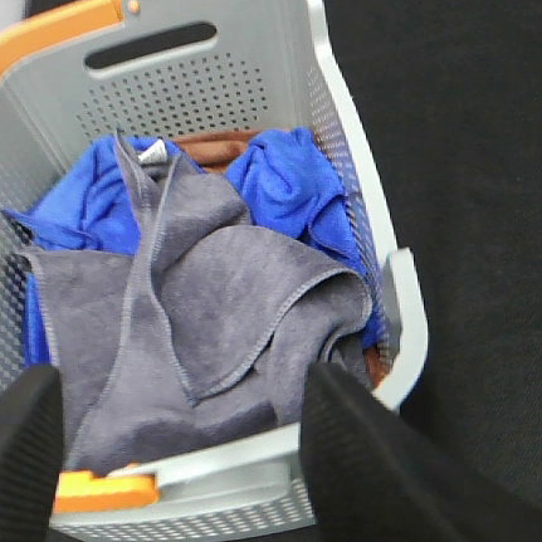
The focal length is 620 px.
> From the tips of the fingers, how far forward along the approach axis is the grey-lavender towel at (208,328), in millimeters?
It's 240 mm.
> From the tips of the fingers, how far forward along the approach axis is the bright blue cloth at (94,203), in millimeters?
It's 382 mm.
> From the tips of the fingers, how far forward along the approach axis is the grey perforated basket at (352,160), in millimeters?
It's 254 mm.
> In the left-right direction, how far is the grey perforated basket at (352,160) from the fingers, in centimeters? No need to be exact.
Probably 10 cm right.
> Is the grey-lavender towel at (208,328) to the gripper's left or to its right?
I'd say right.
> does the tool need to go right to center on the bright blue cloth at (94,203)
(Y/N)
N
